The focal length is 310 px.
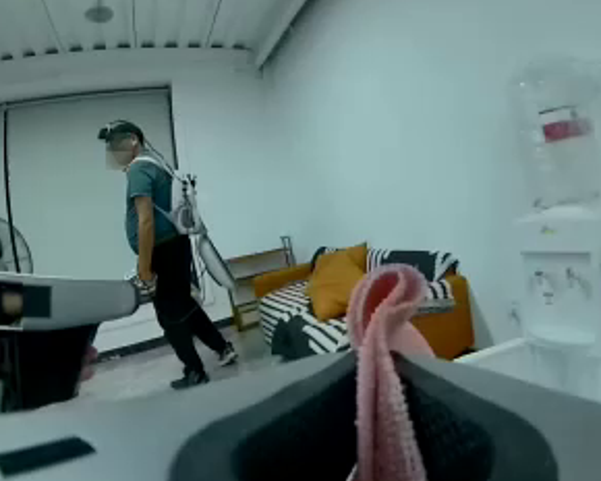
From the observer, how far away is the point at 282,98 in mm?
3109

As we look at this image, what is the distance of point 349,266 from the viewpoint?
203.6 cm

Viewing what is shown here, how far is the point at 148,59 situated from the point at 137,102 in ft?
1.564

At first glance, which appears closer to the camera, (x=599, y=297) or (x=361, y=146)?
(x=599, y=297)

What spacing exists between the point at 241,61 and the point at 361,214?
248.1 centimetres

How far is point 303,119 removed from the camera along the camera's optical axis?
276.6 centimetres

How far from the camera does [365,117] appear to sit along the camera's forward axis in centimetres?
191.9

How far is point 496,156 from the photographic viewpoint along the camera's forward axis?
1.116 m

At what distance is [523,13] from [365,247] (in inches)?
66.84

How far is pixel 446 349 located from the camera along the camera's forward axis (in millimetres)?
1370

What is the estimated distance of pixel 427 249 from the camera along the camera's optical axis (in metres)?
1.653

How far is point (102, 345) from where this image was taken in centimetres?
295.6

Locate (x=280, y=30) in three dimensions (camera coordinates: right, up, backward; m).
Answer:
(-0.274, 2.009, -2.676)

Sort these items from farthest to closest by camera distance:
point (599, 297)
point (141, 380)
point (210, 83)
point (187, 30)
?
1. point (210, 83)
2. point (187, 30)
3. point (141, 380)
4. point (599, 297)

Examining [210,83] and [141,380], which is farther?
[210,83]

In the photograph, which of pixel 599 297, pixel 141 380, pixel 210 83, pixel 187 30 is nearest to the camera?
pixel 599 297

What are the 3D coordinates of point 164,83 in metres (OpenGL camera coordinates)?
(-1.529, 1.626, -3.131)

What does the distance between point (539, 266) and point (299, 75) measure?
2603mm

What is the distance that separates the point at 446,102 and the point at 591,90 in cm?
73.4

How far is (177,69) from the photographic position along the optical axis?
313.5cm

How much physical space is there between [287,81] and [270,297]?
2.079 metres

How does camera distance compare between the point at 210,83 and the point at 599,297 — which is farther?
the point at 210,83

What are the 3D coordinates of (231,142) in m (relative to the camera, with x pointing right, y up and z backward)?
(-0.772, 1.041, -3.322)
